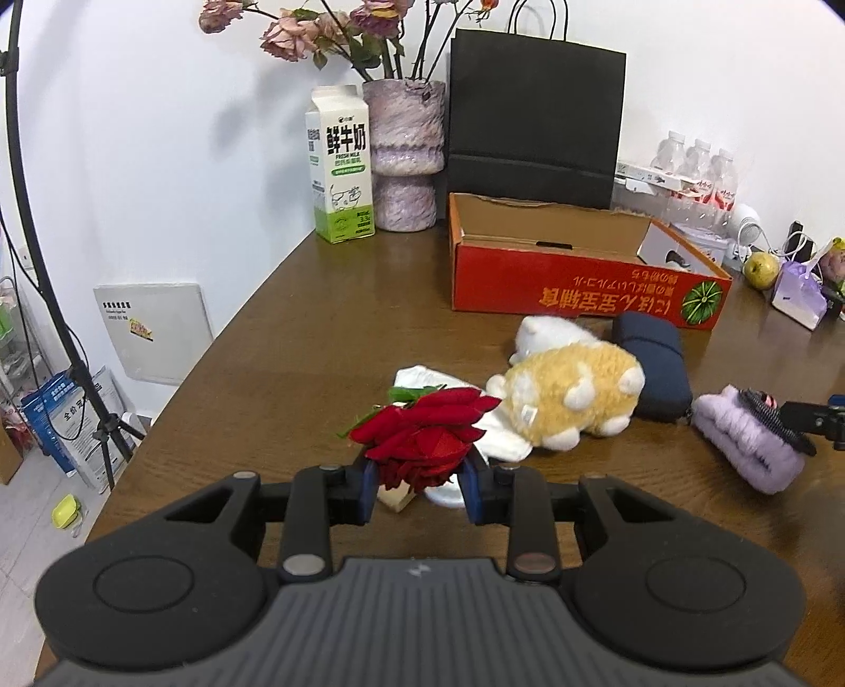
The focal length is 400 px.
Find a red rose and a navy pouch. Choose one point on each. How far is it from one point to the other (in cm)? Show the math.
Red rose: pixel (422, 432), depth: about 12.7 cm
Navy pouch: pixel (655, 364), depth: about 27.8 cm
Offset across the image: about 18.9 cm
Depth offset = 27.8 - 12.7 = 15.1 cm
Total distance = sqrt(offset across the image^2 + depth offset^2) = sqrt(18.9^2 + 15.1^2) = 24.2 cm
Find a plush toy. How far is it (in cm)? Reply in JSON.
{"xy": [570, 399], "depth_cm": 20.7}
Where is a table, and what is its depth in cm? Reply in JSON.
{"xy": [296, 338], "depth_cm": 35.2}
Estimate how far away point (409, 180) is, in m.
0.548
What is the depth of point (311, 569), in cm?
5.7
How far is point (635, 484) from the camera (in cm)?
22.0
